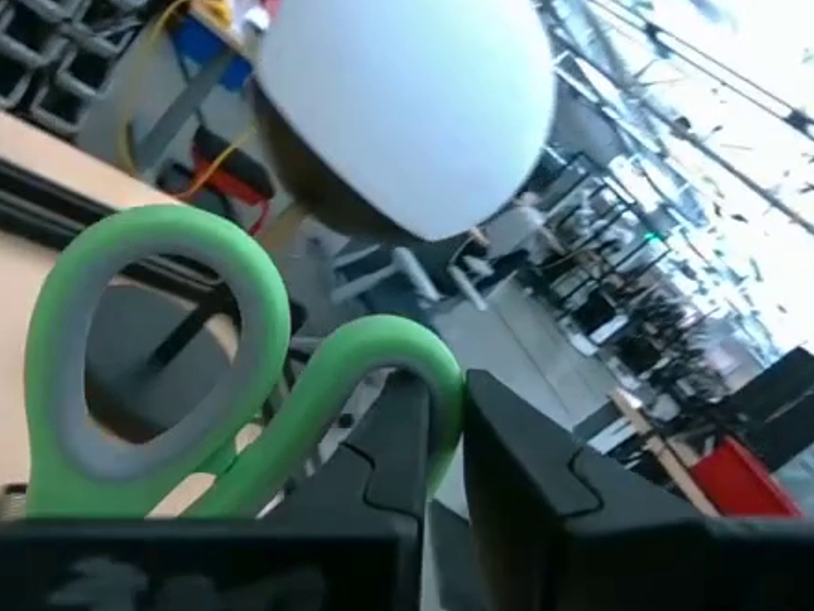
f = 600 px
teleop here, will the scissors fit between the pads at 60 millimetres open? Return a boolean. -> True
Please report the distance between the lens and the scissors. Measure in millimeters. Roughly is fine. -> 96 millimetres.
